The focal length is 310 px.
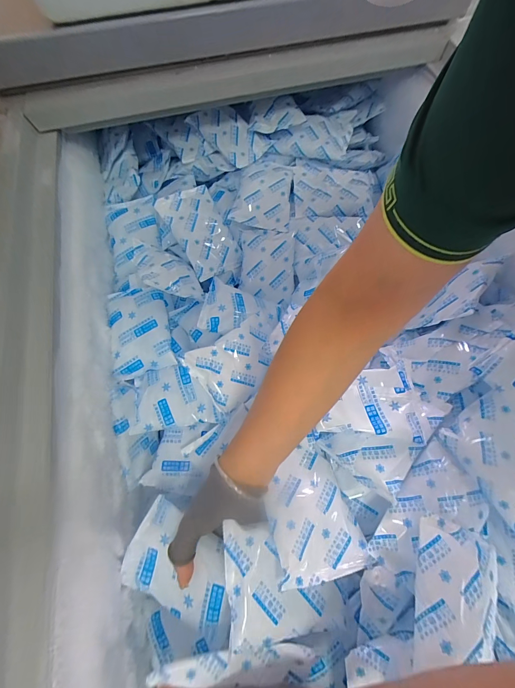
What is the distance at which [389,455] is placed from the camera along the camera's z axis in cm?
34.7

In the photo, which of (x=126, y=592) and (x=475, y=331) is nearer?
(x=126, y=592)

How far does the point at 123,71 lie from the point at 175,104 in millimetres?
88

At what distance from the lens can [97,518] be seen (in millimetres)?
312

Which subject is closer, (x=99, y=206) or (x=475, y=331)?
(x=475, y=331)

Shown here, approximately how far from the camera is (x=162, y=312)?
18.52 inches

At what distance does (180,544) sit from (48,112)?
613mm

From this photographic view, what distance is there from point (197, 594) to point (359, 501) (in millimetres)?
202

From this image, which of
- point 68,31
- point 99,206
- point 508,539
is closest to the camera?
point 508,539

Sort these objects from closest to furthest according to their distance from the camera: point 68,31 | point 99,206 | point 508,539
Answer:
point 508,539
point 68,31
point 99,206

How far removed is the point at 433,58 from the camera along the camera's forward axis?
511mm

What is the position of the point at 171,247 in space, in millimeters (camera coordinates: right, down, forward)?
(-159, -178, 569)

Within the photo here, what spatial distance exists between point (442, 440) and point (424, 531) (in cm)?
10.6

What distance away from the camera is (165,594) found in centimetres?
33.2

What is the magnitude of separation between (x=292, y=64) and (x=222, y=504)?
651mm

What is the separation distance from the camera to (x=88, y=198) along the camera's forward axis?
532mm

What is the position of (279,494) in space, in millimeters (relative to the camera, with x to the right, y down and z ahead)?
(25, 165, 340)

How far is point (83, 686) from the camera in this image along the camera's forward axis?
24.4 centimetres

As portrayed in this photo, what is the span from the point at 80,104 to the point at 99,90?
36mm

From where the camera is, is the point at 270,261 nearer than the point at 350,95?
Yes

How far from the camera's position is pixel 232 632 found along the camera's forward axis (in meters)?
0.28

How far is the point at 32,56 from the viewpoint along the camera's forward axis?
1.415 feet

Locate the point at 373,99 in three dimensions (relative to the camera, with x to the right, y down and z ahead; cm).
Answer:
(23.7, -49.9, 63.0)
